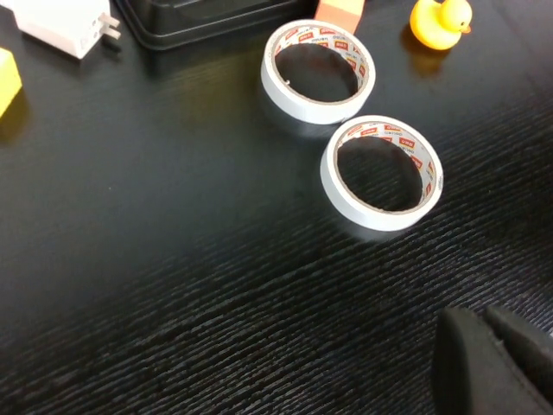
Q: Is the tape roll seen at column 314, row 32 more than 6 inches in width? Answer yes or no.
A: no
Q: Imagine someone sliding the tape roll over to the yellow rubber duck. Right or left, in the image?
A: right
